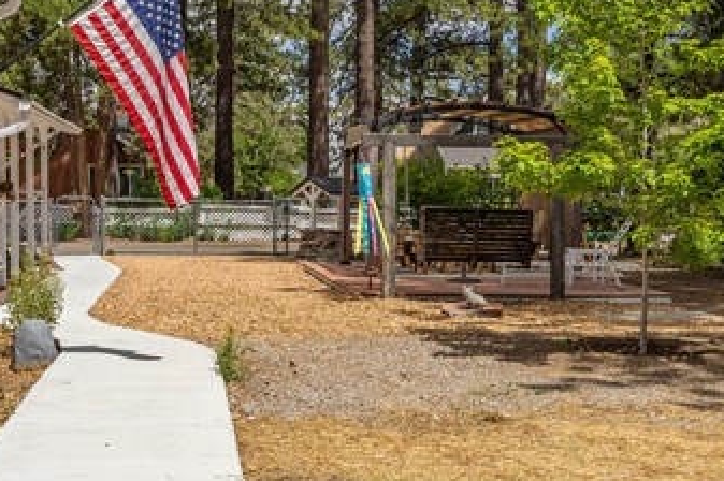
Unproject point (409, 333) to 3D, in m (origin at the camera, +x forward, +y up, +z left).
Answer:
(11.12, -0.91, -0.46)

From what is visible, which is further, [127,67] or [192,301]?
[192,301]

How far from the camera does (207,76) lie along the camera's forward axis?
37580 millimetres

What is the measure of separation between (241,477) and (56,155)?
3496 centimetres

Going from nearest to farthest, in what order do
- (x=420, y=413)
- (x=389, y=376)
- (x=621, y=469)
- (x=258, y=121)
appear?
1. (x=621, y=469)
2. (x=420, y=413)
3. (x=389, y=376)
4. (x=258, y=121)

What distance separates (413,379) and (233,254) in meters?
15.9

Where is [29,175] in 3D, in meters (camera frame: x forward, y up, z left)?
(15.57, 0.91, 4.63)

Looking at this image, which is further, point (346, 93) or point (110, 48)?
point (346, 93)

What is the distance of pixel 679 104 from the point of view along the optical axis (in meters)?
9.21

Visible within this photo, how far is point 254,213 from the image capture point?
27989 mm

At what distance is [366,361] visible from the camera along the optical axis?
938 centimetres

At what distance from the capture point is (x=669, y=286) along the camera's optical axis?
17.0 metres

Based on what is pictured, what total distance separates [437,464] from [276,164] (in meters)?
39.7

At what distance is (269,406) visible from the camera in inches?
292

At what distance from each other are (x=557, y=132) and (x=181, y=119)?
27.5 feet

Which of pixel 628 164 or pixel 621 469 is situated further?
pixel 628 164

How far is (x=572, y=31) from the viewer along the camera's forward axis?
9411mm

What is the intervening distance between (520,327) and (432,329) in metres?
0.95

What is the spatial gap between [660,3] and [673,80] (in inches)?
26.7

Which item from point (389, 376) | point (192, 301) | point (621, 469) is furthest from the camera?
point (192, 301)

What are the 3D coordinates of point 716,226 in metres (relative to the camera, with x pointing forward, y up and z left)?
(9.59, 0.12, -2.97)

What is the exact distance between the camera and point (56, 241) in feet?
87.9

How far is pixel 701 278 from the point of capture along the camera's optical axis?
1840 cm
